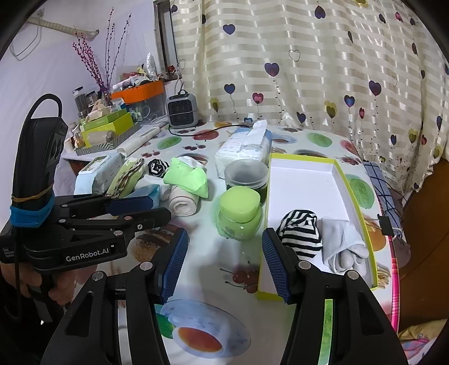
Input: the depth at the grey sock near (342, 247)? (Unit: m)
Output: 0.157 m
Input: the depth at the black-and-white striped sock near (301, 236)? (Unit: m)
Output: 0.188 m
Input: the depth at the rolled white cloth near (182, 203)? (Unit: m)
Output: 0.266 m
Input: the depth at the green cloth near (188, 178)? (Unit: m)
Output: 0.277 m
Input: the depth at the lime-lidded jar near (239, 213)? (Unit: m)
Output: 0.202 m
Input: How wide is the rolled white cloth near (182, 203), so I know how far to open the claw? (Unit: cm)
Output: 4.7 cm
